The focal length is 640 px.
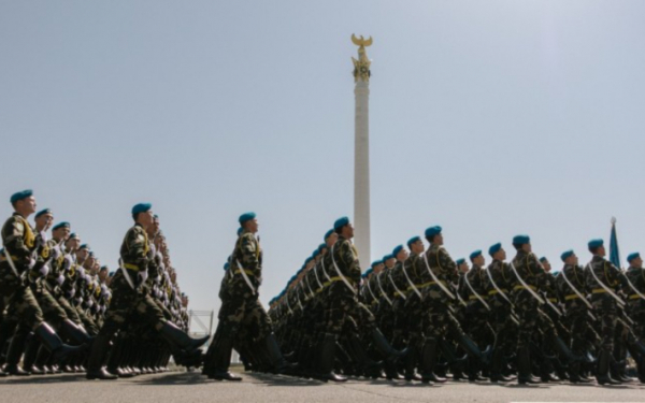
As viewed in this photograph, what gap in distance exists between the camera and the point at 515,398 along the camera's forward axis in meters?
5.64

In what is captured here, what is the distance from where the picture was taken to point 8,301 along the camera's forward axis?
659 cm

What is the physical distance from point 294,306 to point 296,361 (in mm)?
2653

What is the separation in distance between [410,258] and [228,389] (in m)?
4.47

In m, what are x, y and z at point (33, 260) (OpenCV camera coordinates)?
(-3.06, 0.63, 6.83)

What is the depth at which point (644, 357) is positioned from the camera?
32.0 feet

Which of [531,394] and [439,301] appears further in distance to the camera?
[439,301]

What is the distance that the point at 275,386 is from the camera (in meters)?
6.30

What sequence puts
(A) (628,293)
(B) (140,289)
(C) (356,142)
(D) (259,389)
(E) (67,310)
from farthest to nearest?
(C) (356,142) > (A) (628,293) > (E) (67,310) > (B) (140,289) > (D) (259,389)

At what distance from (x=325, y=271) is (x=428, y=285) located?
153cm

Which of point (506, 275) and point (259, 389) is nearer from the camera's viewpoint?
point (259, 389)

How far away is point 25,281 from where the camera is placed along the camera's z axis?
676cm

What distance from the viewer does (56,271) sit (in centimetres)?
888

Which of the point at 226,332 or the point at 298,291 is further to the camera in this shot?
the point at 298,291

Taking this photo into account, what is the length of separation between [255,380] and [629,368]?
11683 mm

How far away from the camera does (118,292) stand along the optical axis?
6.79 metres

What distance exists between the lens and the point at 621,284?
381 inches

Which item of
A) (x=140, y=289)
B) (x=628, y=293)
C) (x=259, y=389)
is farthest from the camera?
(x=628, y=293)

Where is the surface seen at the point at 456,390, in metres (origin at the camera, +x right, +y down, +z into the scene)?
(1.35, 1.91, 6.50)

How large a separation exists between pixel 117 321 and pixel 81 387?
1.12 metres

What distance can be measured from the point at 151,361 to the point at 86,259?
213 cm

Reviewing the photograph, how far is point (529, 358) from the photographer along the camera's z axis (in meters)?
9.00

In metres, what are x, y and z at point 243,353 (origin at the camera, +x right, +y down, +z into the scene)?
(-1.05, 2.01, 8.56)
